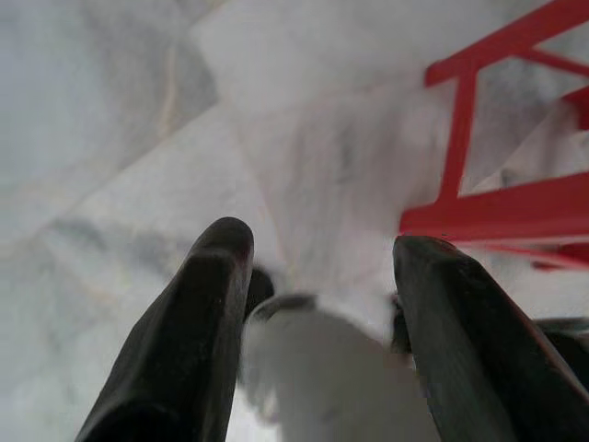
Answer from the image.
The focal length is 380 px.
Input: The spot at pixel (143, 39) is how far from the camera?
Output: 60.2 centimetres.
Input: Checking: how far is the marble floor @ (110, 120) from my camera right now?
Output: 59.3 centimetres.
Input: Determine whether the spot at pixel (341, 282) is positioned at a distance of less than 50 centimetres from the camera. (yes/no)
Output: No.
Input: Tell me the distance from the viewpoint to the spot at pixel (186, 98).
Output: 61.2 centimetres.
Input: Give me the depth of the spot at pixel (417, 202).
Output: 67.5 centimetres.
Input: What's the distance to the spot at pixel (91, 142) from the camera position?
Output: 58.8 centimetres.
